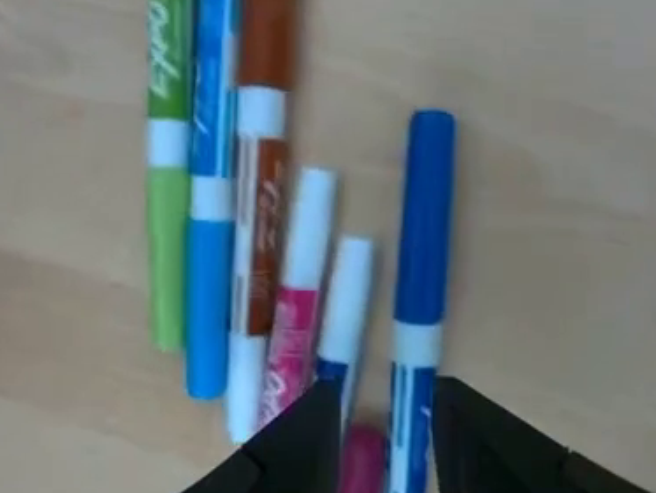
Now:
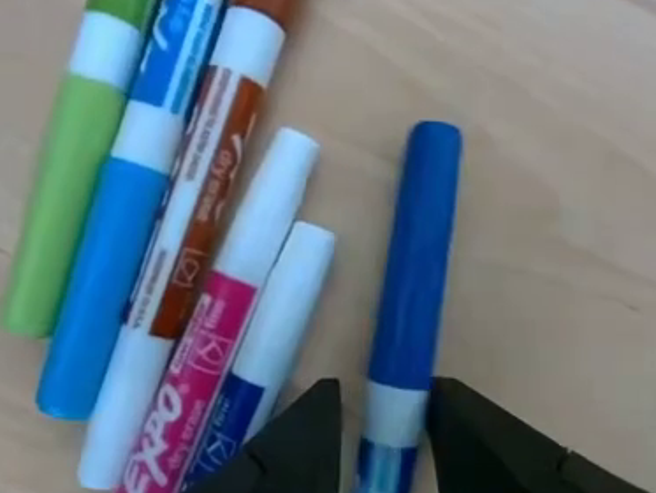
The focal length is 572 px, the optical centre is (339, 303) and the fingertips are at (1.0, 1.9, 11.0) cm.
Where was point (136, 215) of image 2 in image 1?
[217, 256]
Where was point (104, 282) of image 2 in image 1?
[209, 305]
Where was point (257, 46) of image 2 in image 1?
[264, 112]
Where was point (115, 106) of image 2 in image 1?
[184, 180]
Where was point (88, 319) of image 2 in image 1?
[205, 331]
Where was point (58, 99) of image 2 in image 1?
[147, 186]
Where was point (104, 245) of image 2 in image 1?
[202, 281]
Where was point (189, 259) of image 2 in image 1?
[259, 278]
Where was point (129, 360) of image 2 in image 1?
[240, 355]
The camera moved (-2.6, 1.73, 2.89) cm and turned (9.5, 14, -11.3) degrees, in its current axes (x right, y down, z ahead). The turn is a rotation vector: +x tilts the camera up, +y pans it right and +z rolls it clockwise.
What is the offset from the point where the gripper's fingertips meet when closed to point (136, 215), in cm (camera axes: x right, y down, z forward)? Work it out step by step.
Same point in image 1: (217, 256)
Lens distortion: small
Without the rotation = (217, 256) rotated by (-9.5, -14, 11.3) degrees = (64, 311)
Parallax in y = 311 − 215 = 96 px
Pixels from centre = 311 − 303 = 8 px
Depth = (focal length × move down − pixels from centre × move ahead) / parallax = (572 × 1.73 − 8 × 2.89) / 96 = (989.56 − 23.12) / 96 = 966.44 / 96 = 10.1 cm
Right of the camera = (x − centre x) × depth / focal length = (136 − 339) × 10.1 / 572 = -3.6 cm
Down from the camera = (y − centre y) × depth / focal length = (215 − 303) × 10.1 / 572 = -1.6 cm
Offset = (right, down, depth) − fingertips = (-3.6, -1.6, 10.1) − (1.0, 1.9, 11.0) = (-4.6, -3.5, -0.9) cm
Between the fingers? no
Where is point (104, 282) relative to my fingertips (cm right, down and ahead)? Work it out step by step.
Same point in image 1: (209, 305)
Lens distortion: small
Without the rotation = (209, 305) rotated by (-9.5, -14, 11.3) degrees = (41, 362)
Parallax in y = 362 − 282 = 80 px
Pixels from centre = 362 − 303 = 59 px
Depth = (focal length × move down − pixels from centre × move ahead) / parallax = (572 × 1.73 − 59 × 2.89) / 80 = (989.56 − 170.51) / 80 = 819.05 / 80 = 10.2 cm
Right of the camera = (x − centre x) × depth / focal length = (104 − 339) × 10.2 / 572 = -4.2 cm
Down from the camera = (y − centre y) × depth / focal length = (282 − 303) × 10.2 / 572 = -0.4 cm
Offset = (right, down, depth) − fingertips = (-4.2, -0.4, 10.2) − (1.0, 1.9, 11.0) = (-5.2, -2.3, -0.8) cm
Between the fingers? no
